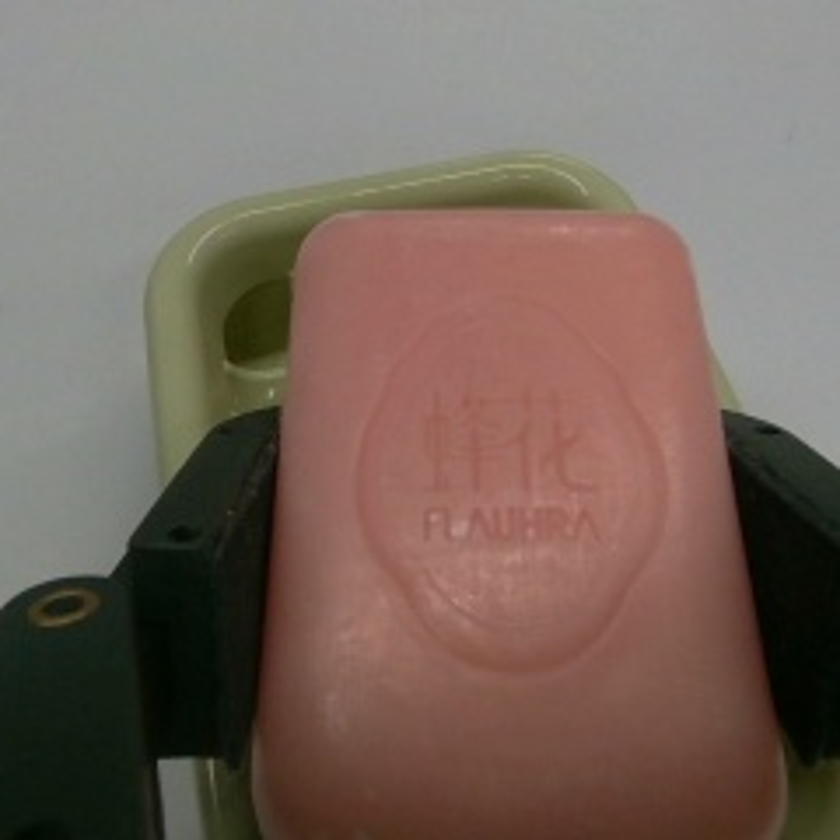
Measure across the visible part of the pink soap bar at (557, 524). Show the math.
Physical size ≈ 4.6 cm
Edges: (278, 524), (736, 524)
Size in pixels = 736 - 278 = 458 px
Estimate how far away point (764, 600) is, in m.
0.077
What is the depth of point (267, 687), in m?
0.072
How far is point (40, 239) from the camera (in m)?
0.166
